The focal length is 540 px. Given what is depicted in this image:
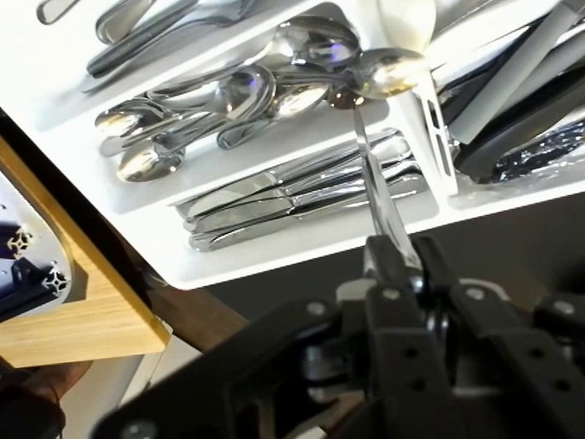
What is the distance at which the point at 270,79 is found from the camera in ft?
1.213

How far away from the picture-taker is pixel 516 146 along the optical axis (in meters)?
0.357

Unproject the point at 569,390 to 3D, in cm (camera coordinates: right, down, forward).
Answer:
(4.5, 2.8, 8.5)

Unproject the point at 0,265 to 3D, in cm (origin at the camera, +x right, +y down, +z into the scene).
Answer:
(-33.1, 5.2, 62.2)

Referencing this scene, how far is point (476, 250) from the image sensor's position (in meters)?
0.474

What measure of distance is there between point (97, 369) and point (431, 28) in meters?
1.689

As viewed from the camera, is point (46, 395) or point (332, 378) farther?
point (46, 395)

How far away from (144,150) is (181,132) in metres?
0.039

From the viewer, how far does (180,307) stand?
1.961 metres

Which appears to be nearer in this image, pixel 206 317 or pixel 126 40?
pixel 126 40

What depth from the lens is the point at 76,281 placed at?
0.626 m

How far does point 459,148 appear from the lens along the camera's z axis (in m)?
0.382

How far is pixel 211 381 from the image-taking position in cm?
9.7

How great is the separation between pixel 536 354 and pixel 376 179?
5.18 inches

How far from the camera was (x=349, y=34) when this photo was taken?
32.6 centimetres

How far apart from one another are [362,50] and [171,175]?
0.707ft

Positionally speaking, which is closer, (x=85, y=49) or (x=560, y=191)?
(x=560, y=191)

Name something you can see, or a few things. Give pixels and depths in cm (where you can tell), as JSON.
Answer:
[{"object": "long silver knife", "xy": [380, 188]}, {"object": "spoons", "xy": [247, 92], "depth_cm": 38.0}]
